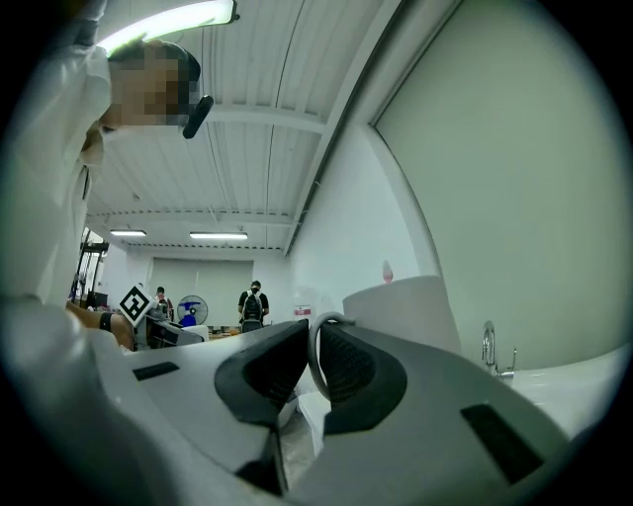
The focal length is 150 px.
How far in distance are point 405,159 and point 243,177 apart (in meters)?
2.025

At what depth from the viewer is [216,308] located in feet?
12.229

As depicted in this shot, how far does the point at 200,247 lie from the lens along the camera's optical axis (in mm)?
3947

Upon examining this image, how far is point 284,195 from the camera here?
238.0 cm

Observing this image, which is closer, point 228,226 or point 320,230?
point 320,230

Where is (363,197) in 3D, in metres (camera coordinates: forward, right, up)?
(1.015, 0.338, 0.393)

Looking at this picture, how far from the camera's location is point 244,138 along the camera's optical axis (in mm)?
1387

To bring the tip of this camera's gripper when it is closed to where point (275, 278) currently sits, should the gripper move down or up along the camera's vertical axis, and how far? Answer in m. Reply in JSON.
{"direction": "down", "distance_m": 0.732}

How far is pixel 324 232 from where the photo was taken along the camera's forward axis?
1730 millimetres

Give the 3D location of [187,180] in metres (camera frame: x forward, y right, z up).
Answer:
(1.718, -1.943, 1.079)

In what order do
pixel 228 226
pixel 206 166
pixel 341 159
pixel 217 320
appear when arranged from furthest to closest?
pixel 217 320 → pixel 228 226 → pixel 206 166 → pixel 341 159

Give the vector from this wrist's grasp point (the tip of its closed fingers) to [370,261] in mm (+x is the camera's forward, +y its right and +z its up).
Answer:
(834, 358, -10)

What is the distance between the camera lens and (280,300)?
4112mm

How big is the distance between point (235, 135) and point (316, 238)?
5.309 ft

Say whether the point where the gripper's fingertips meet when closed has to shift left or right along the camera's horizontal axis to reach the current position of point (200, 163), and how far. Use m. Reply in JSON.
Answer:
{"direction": "left", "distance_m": 1.546}

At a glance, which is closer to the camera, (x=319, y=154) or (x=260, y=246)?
(x=319, y=154)

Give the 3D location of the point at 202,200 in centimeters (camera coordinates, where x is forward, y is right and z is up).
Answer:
(216.8, -198.6, 90.1)

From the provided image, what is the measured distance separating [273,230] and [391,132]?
10.088ft

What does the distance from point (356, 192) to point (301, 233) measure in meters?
1.952

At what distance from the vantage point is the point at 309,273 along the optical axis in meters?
2.312

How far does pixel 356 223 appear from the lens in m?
1.109

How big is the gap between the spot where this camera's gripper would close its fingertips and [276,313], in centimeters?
436.0

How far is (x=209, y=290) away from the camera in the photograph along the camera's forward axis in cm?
382.8

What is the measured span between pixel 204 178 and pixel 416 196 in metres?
2.571

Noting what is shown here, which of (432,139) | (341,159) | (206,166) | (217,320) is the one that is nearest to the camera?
(432,139)

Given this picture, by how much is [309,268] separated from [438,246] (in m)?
1.861

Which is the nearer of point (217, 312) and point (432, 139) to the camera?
point (432, 139)
